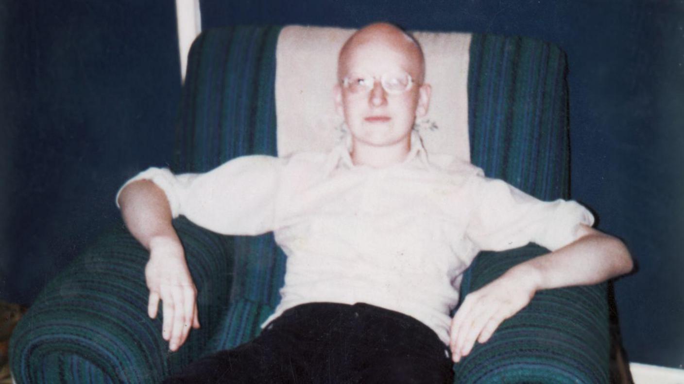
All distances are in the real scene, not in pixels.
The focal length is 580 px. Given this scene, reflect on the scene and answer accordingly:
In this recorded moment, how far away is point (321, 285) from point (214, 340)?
1.14ft

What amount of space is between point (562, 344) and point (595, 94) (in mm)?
994

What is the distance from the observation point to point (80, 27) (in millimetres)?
1945

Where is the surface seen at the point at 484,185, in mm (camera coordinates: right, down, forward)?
(355, -16, 1442)

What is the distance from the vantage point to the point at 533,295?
3.89 ft

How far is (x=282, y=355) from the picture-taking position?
1209 mm

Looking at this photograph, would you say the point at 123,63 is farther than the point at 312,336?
Yes

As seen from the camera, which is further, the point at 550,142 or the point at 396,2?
the point at 396,2

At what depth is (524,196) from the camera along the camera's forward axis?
142 cm

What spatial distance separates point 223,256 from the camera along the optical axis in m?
1.58

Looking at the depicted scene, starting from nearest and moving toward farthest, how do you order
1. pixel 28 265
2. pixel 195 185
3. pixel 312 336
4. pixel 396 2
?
pixel 312 336, pixel 195 185, pixel 396 2, pixel 28 265

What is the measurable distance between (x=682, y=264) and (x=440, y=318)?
3.26 ft

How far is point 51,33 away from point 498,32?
1.46 metres

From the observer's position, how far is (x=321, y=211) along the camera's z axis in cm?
147

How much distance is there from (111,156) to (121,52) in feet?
1.23

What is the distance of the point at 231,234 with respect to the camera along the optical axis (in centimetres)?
163

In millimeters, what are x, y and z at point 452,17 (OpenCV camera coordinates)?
(345, -547, 1809)

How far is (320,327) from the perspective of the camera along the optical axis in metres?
1.26

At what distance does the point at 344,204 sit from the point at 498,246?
0.40 m

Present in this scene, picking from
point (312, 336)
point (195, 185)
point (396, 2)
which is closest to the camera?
point (312, 336)

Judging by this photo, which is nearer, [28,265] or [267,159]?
[267,159]

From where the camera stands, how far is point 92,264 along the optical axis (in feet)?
4.17

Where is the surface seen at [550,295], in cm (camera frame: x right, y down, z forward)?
(43, 21, 119)
